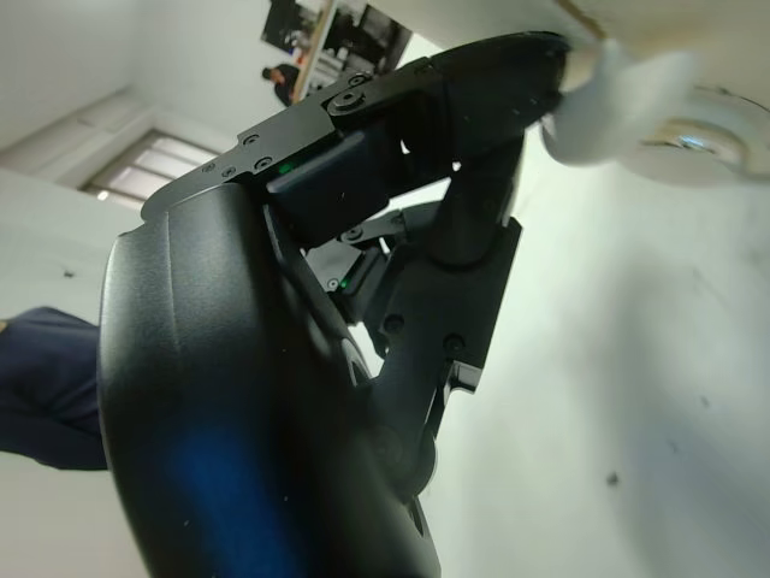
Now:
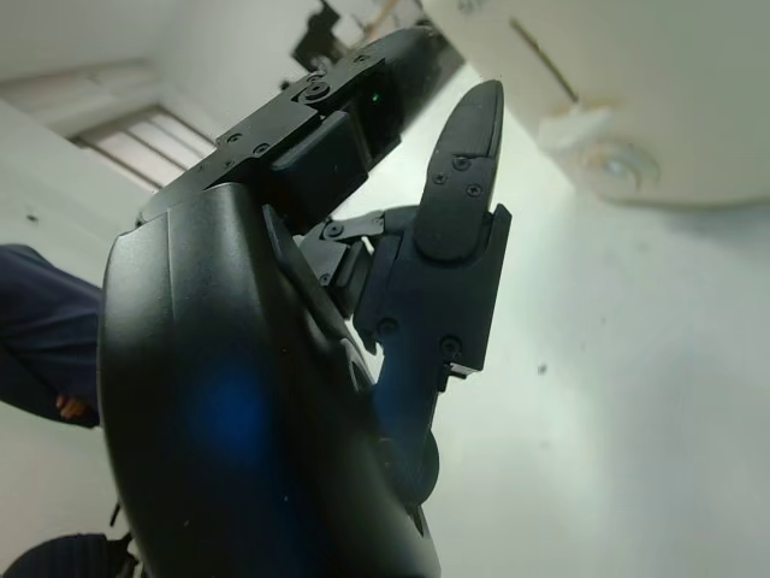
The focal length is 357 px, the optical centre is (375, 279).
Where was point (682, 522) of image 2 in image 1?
out of view
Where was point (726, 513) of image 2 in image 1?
out of view
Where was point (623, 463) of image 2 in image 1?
out of view
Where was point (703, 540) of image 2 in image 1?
out of view
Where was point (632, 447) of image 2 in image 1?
out of view
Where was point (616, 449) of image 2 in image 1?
out of view
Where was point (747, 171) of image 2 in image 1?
out of view
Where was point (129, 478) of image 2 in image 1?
on the gripper
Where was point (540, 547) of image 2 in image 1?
out of view
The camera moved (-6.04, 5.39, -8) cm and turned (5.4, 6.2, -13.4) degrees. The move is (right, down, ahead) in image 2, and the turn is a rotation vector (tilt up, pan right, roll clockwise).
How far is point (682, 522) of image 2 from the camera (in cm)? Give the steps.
In image 1: out of view, so can't triangulate
Estimated depth ≈ 11.1 cm
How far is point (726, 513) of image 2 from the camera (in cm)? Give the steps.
In image 1: out of view, so can't triangulate
Estimated depth ≈ 10.4 cm
